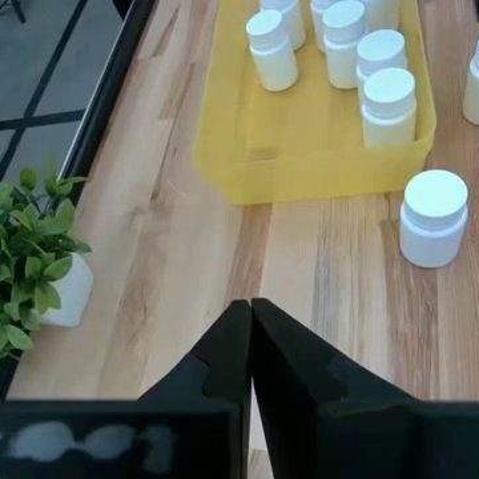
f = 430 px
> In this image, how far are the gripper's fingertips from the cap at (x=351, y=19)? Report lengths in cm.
34.2 centimeters
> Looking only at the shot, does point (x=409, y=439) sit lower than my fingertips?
yes
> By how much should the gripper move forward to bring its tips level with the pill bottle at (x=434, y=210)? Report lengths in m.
0.155 meters
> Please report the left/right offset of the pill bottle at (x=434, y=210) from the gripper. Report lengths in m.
right: 0.122 meters
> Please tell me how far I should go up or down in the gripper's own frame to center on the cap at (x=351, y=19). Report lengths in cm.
up: 11.0 centimeters
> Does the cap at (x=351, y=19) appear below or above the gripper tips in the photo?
above
